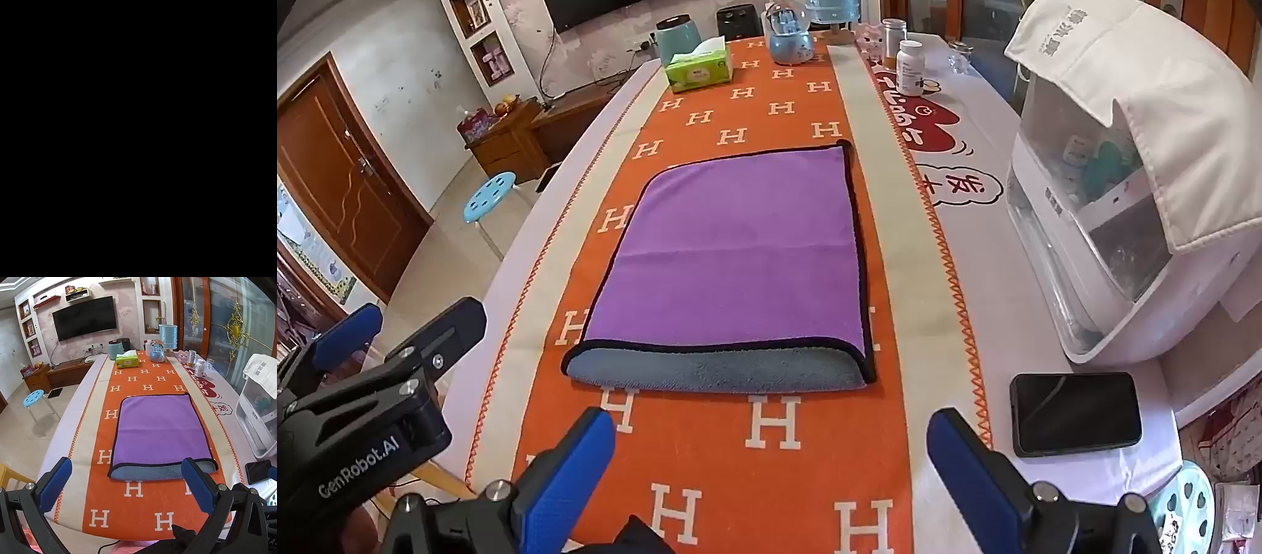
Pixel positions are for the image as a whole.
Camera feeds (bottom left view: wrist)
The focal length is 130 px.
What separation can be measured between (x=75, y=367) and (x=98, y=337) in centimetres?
69.3

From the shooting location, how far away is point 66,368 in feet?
6.250

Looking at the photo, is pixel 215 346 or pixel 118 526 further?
pixel 215 346

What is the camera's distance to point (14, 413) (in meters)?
1.713

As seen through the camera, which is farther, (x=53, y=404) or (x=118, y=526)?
(x=53, y=404)

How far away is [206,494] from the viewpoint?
66 millimetres

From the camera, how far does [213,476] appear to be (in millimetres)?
290

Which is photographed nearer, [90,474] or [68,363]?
[90,474]

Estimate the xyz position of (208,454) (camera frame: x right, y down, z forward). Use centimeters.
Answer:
(21.0, 11.0, 33.8)

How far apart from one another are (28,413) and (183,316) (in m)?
2.788

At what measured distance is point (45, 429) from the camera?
1421 mm

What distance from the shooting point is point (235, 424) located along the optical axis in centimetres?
42.3

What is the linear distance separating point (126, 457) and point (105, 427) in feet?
0.457

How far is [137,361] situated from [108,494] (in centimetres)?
70.5

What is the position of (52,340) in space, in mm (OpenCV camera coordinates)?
(-1564, -1468, 1795)

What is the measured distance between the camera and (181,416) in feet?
1.471

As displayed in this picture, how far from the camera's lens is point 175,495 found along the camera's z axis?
26.5cm
